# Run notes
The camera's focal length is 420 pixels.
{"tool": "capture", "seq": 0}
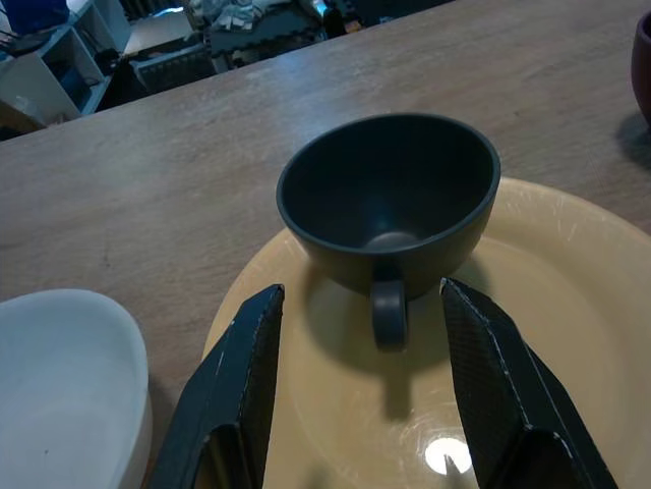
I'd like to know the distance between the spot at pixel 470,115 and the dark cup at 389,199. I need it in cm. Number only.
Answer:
15.3
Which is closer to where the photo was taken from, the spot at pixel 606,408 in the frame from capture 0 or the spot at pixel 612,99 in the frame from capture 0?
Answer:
spot at pixel 606,408 in the frame from capture 0
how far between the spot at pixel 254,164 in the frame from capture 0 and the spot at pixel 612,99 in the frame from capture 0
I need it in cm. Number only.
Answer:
28.4
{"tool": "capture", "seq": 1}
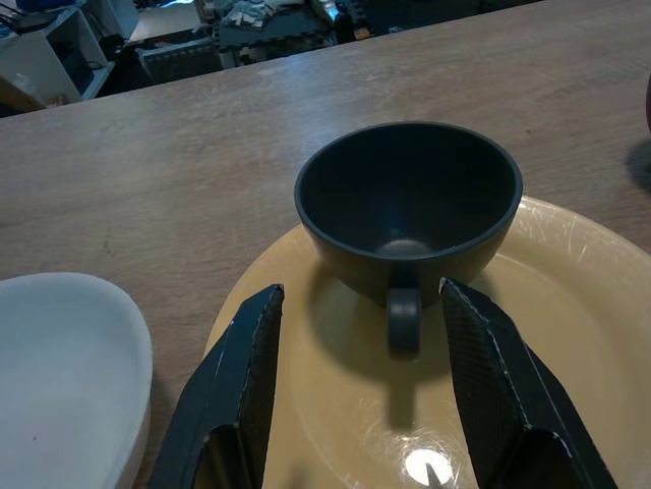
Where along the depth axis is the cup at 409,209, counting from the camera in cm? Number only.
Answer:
24.6
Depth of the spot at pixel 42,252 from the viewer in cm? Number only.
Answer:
32.1
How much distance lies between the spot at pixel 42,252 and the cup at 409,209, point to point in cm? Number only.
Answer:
28.1
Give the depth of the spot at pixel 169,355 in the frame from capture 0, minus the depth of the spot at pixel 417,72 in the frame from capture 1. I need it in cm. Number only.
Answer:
-20.0
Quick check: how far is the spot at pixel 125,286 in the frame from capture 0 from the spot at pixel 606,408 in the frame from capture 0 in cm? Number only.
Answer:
28.3
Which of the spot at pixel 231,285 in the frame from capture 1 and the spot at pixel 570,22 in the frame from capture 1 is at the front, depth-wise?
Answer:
spot at pixel 231,285 in the frame from capture 1
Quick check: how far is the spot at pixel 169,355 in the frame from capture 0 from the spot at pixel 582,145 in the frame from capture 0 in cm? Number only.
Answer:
29.9
